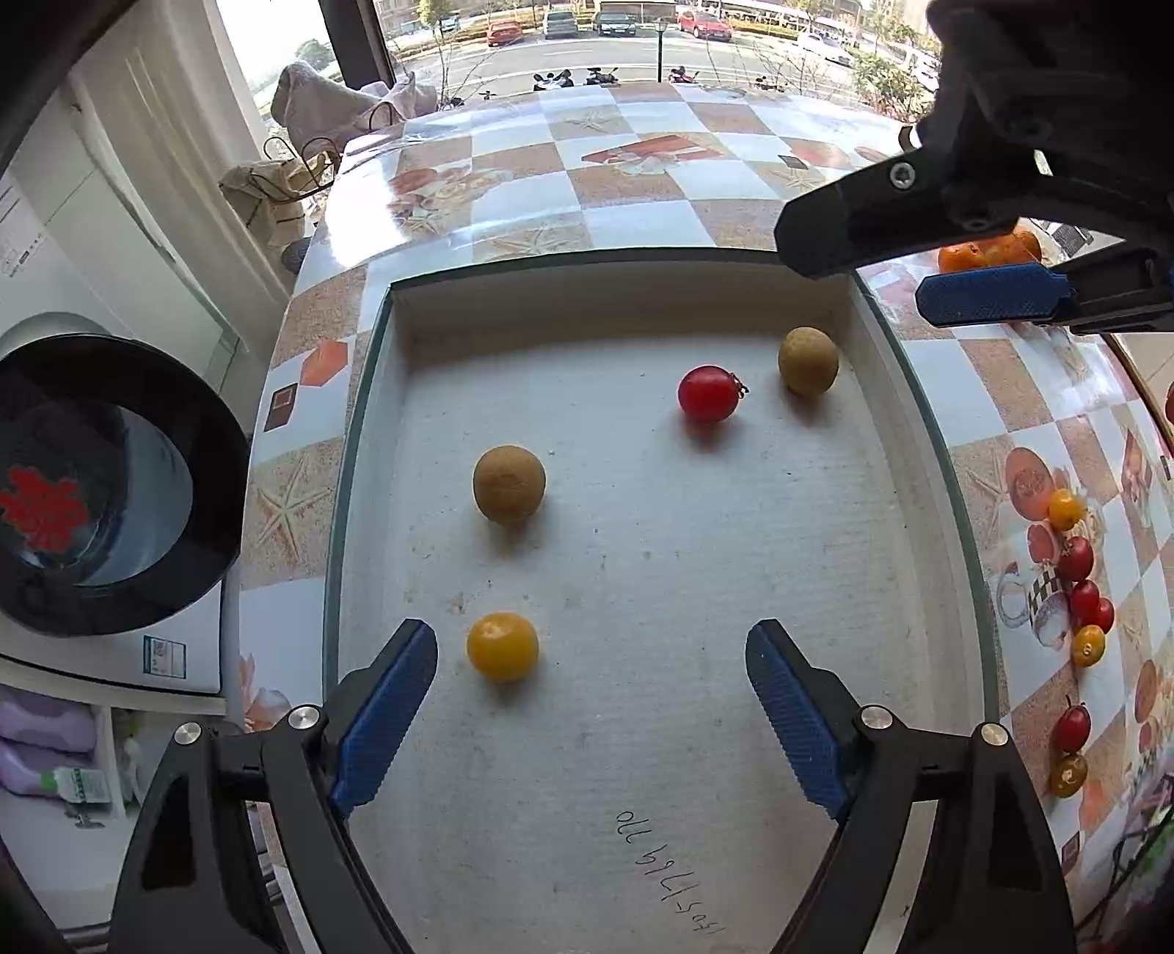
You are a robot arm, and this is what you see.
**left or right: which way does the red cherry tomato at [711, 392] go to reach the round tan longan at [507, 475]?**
Left.

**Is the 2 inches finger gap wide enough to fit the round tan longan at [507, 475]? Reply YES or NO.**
YES.

